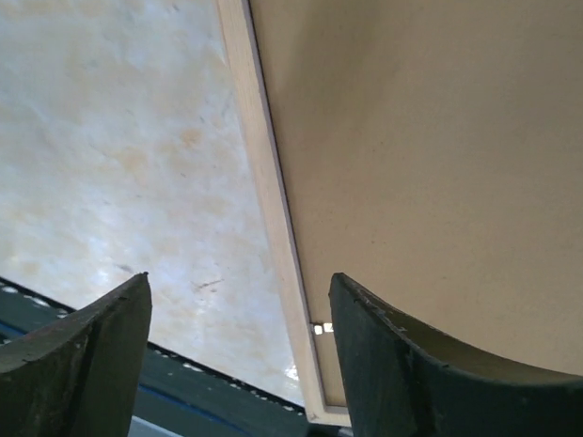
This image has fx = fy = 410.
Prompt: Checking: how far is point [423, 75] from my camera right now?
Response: 20.8 cm

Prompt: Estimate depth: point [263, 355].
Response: 34.0 cm

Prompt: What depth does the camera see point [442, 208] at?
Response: 24.4 cm

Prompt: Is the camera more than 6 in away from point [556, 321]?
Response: yes

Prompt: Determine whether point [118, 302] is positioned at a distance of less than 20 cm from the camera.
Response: yes

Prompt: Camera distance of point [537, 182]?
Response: 22.8 cm

